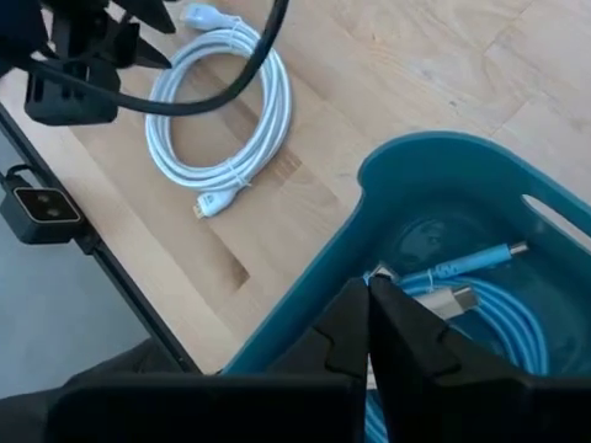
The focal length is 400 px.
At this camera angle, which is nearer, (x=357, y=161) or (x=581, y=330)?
(x=581, y=330)

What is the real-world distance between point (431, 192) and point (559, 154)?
0.298 ft

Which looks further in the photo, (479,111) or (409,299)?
(479,111)

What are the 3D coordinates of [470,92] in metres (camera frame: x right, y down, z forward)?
(0.120, -0.088, 0.263)

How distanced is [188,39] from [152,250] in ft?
0.612

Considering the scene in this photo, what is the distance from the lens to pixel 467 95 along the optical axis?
0.866ft

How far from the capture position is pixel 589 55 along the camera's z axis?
0.236m

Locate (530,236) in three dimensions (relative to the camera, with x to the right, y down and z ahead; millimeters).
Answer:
(140, 9, 226)

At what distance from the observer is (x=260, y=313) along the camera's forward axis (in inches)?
12.61

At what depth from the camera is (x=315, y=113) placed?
1.004 feet

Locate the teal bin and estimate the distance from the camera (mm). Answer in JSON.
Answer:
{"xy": [470, 172], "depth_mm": 183}

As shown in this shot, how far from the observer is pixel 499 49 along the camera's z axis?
257 millimetres

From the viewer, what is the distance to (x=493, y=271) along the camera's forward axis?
0.811 feet

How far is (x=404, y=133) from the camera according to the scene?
28.0cm

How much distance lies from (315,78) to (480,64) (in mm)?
119

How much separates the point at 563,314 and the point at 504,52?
0.573ft

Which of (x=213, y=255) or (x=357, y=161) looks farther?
(x=213, y=255)

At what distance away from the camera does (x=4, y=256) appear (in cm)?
158.8
